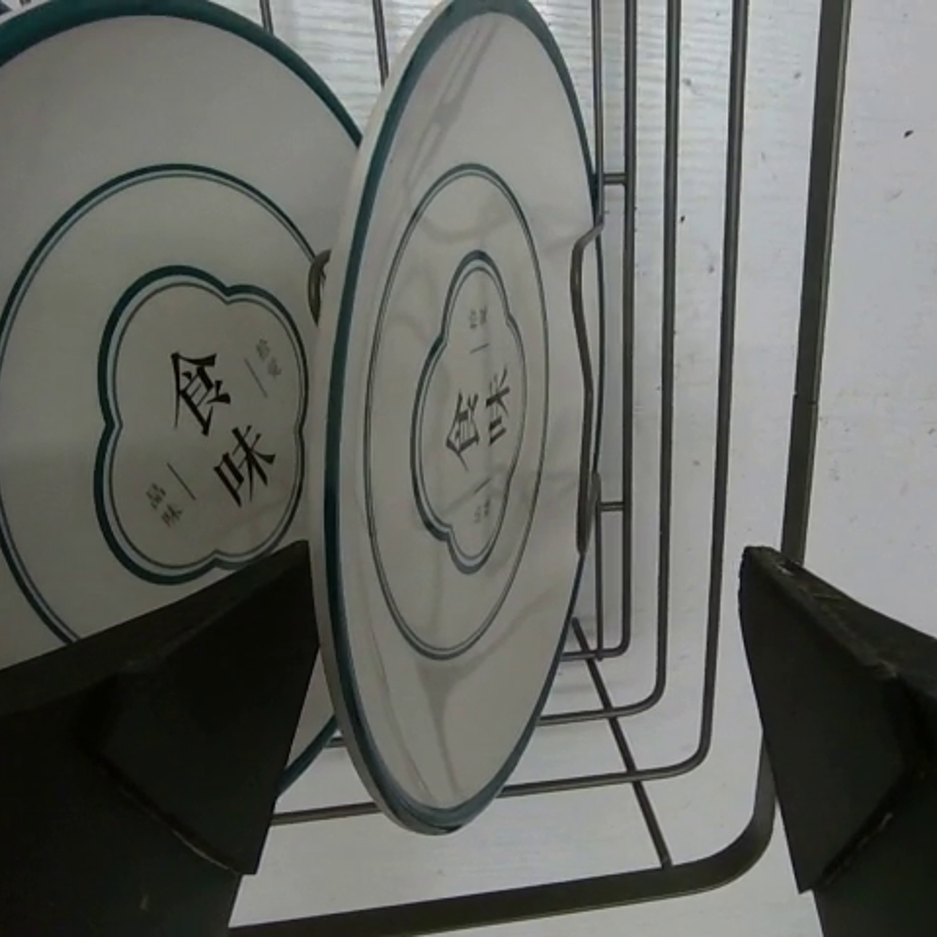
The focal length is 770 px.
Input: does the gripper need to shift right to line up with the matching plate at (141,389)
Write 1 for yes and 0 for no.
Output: 0
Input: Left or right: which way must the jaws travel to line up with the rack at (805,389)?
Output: right
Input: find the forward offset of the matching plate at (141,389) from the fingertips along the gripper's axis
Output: 32 mm
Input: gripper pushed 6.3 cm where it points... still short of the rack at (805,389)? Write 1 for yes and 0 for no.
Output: 0
